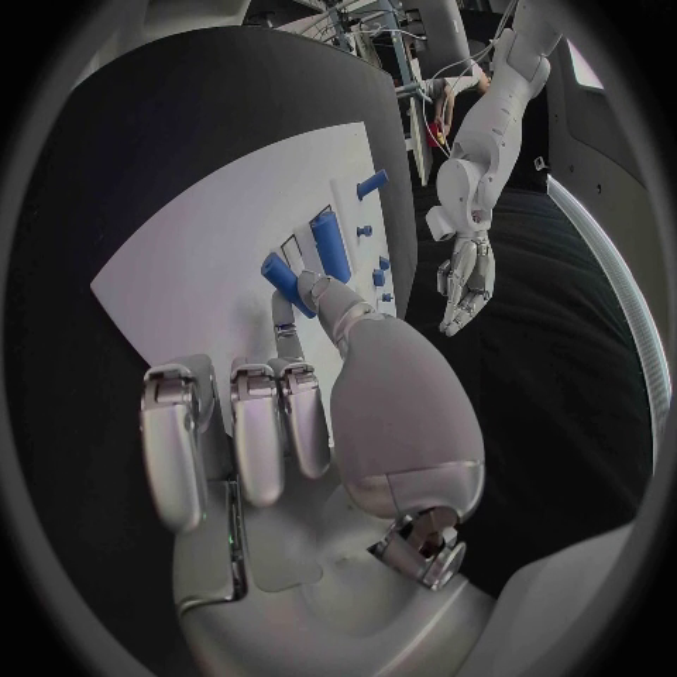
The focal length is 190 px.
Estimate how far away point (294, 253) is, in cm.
16.7
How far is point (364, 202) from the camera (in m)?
0.269
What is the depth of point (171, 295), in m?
0.088
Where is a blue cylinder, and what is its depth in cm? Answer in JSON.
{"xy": [325, 229], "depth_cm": 15.8}
